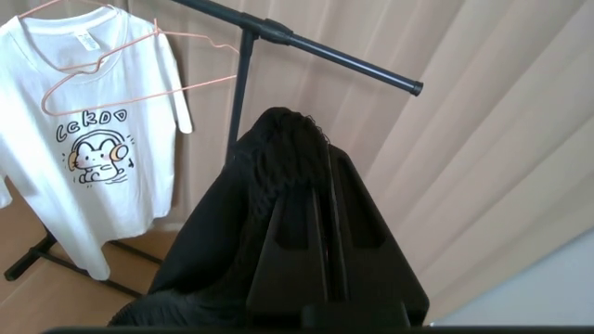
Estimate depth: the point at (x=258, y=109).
around 87.9 centimetres
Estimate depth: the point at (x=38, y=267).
around 119.6 centimetres
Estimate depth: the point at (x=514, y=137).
around 74.1 centimetres
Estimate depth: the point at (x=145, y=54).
around 72.5 centimetres
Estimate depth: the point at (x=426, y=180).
around 89.5 centimetres
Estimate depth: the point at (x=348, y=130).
around 86.0 centimetres
